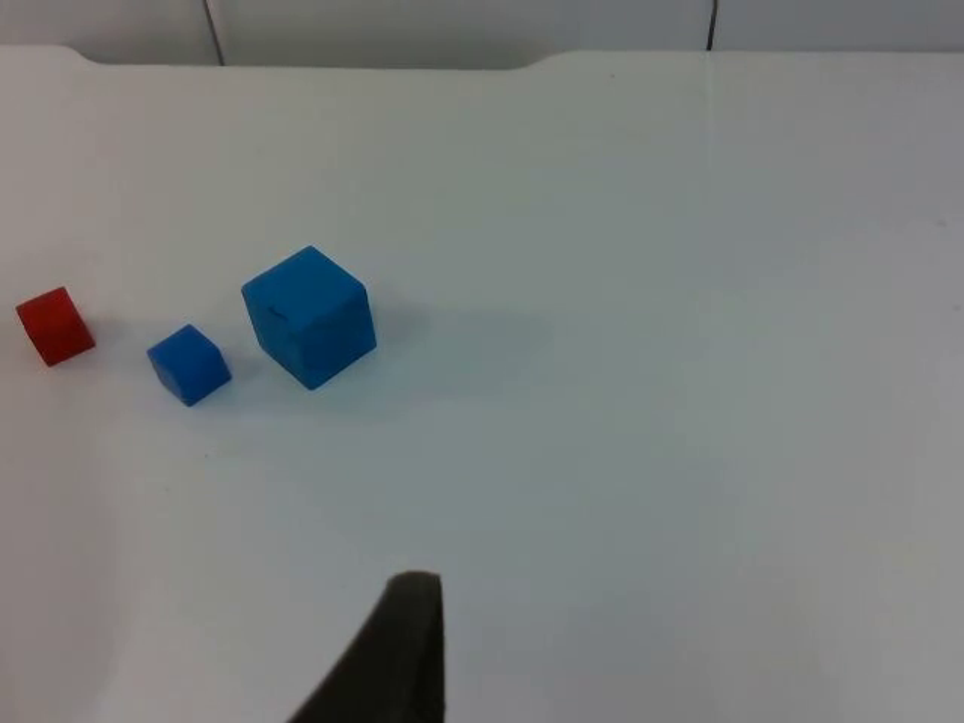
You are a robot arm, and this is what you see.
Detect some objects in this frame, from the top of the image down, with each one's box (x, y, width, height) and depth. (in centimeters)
- small blue cube: [243, 247, 134, 142], 48.4 cm
- red cube: [17, 288, 78, 78], 52.0 cm
- small blue cube: [148, 324, 82, 83], 49.4 cm

